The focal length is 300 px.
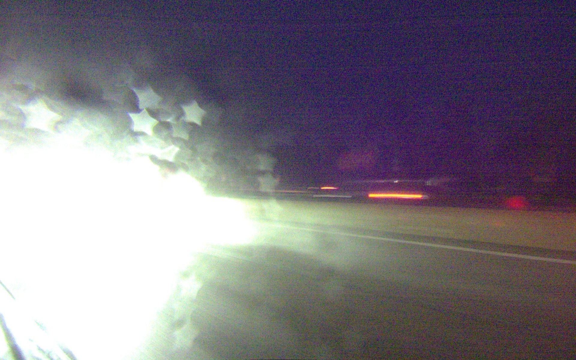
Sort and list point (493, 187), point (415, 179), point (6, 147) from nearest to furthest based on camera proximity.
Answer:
point (6, 147), point (415, 179), point (493, 187)

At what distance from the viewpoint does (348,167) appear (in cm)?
1157

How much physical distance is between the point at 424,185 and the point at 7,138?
53.9 ft

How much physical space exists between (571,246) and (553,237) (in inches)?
13.0

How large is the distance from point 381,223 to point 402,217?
623mm

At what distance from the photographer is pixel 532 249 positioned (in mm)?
6440

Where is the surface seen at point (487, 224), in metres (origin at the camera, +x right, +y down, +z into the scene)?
(4.98, 1.08, 7.33)

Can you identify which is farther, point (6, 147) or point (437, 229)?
point (437, 229)

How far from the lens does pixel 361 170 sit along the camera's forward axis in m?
11.3

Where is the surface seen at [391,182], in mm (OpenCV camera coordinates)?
(6269, 190, 17309)

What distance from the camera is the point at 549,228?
6514 millimetres

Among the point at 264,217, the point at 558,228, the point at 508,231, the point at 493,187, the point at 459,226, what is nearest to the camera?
the point at 558,228

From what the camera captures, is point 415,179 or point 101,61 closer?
point 101,61

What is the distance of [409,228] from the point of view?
27.9 feet

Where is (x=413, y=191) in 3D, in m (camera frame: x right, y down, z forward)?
(7.08, 0.65, 16.34)

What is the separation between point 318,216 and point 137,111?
937cm

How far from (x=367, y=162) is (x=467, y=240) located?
465 centimetres

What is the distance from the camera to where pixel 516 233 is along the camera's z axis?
271 inches

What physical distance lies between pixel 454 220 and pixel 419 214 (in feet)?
2.89

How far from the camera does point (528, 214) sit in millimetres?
6794

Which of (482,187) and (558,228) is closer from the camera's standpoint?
(558,228)

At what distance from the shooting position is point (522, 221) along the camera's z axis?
6.89m

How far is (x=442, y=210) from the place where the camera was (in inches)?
317
